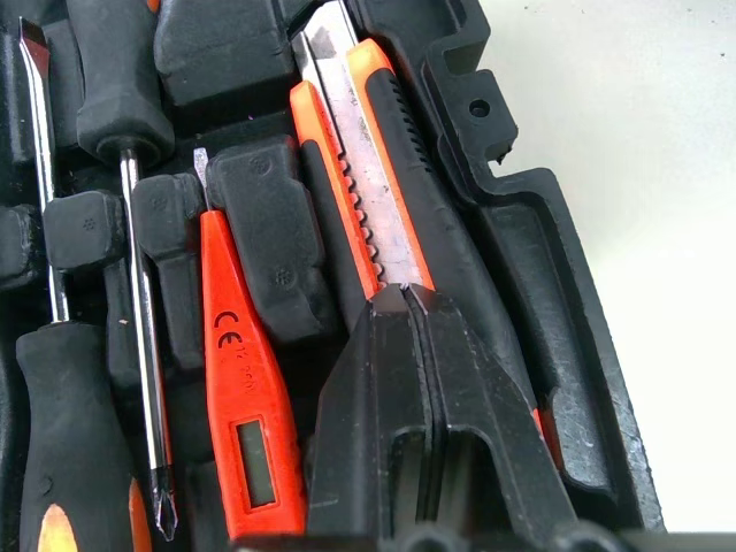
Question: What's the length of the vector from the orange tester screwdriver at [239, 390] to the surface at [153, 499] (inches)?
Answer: Close to 1.2 in.

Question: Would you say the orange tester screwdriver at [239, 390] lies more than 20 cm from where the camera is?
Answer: no

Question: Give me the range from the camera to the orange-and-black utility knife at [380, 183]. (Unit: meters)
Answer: About 0.106 m from the camera.

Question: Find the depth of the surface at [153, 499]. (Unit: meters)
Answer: The camera is 0.097 m from the surface at [153, 499].

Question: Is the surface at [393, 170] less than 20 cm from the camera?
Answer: yes

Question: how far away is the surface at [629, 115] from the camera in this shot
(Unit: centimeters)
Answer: The camera is 12.6 cm from the surface at [629, 115].

